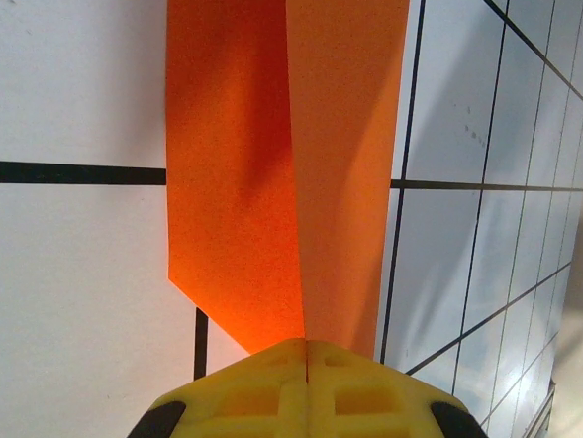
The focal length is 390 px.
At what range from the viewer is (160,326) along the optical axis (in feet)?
0.323

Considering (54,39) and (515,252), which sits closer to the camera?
(54,39)

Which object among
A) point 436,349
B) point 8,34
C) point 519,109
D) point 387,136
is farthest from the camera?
point 519,109

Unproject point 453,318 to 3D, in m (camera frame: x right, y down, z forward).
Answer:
(0.101, 0.062, 0.242)

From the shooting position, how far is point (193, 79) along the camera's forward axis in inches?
3.56

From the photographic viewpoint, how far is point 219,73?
0.093 m

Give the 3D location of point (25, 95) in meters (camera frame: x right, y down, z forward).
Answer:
(-0.049, -0.022, 0.071)

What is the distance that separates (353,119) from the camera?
5.28 inches

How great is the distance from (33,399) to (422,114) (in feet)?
0.555

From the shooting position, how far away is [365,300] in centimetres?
15.8

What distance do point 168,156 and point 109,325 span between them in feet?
0.135

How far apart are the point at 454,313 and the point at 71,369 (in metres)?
0.218

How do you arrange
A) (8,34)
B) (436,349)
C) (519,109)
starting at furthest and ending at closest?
(519,109) > (436,349) > (8,34)

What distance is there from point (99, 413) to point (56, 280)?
0.034m

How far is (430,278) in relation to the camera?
0.207 metres

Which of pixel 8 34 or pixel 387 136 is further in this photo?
pixel 387 136

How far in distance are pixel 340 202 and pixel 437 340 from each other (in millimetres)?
140

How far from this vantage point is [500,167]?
261 millimetres

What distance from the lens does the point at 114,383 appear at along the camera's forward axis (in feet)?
0.302

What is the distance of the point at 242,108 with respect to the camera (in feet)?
0.325

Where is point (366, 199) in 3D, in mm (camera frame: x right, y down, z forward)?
(28, -7, 147)

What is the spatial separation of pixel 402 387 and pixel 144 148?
0.073 meters

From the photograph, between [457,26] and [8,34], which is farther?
[457,26]
